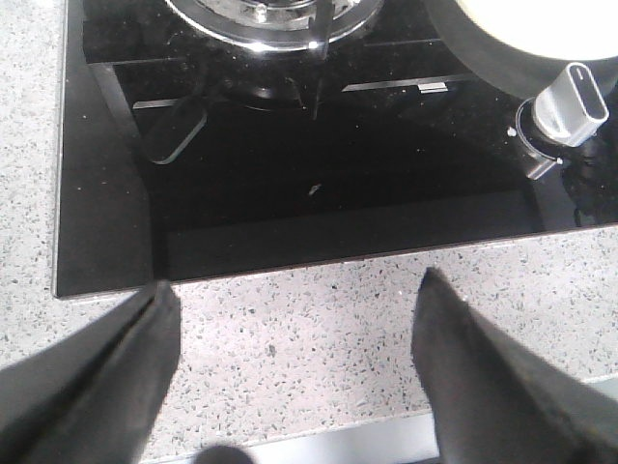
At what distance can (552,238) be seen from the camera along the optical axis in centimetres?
29.4

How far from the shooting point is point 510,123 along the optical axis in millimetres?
322

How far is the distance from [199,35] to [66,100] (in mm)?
97

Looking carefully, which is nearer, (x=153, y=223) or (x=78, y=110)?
(x=153, y=223)

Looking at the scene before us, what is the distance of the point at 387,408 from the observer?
9.64 inches

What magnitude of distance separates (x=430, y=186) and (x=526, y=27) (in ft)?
0.486

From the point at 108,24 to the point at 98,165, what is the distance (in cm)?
11.2

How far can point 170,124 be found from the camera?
30.0 centimetres

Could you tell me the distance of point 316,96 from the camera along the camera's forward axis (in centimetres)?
31.9

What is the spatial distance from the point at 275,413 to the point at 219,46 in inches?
9.30

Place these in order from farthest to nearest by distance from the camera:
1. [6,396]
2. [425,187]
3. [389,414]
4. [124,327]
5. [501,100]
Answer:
1. [501,100]
2. [425,187]
3. [389,414]
4. [124,327]
5. [6,396]

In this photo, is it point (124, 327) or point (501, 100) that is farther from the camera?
point (501, 100)

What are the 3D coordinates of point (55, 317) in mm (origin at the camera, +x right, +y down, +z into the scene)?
(-133, 56, 250)

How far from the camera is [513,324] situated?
10.62 inches

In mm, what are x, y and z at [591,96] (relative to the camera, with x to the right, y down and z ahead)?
(169, -69, 287)

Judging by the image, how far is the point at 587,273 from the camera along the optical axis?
286 millimetres

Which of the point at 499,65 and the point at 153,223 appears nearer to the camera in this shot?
the point at 153,223

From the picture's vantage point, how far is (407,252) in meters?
0.281

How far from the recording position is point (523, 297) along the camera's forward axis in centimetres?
27.7

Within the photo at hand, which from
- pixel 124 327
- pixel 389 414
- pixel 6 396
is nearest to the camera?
pixel 6 396

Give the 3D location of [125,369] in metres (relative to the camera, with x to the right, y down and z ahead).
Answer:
(-0.033, 0.028, 0.084)

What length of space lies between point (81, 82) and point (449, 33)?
0.849 feet

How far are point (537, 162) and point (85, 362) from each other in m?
0.304
